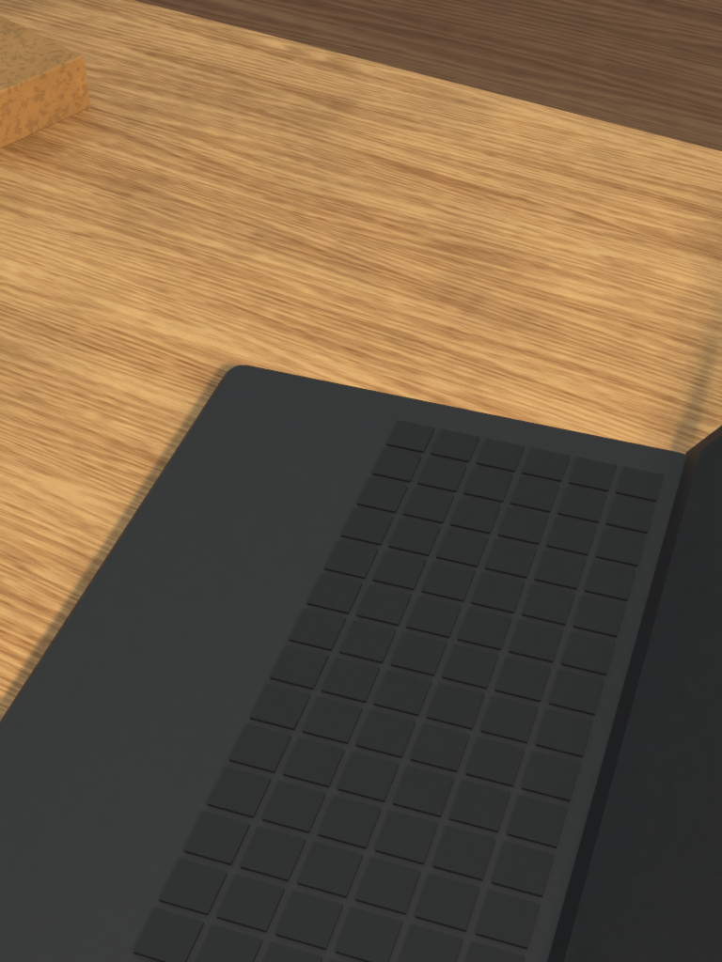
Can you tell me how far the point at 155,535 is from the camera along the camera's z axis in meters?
0.609

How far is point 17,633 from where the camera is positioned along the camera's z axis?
0.587 m

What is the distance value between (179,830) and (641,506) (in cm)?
22.6

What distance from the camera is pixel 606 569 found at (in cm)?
59.2

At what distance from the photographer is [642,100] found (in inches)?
84.56

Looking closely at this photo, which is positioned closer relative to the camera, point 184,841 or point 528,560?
point 184,841

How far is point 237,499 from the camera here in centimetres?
62.4

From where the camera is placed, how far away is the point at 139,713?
543 mm

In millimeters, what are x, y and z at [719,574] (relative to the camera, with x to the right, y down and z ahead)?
(122, 32, 541)

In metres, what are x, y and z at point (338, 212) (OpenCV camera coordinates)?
(-0.011, -0.136, 0.804)

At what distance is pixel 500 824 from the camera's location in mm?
507

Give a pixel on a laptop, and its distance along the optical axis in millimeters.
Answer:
[381,699], 546 millimeters

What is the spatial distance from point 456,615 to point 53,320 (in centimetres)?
26.9

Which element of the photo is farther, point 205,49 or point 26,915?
point 205,49

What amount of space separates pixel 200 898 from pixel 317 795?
0.172 ft

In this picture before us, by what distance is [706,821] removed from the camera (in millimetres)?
444

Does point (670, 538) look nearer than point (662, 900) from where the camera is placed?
No

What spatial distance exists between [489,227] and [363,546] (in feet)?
0.825
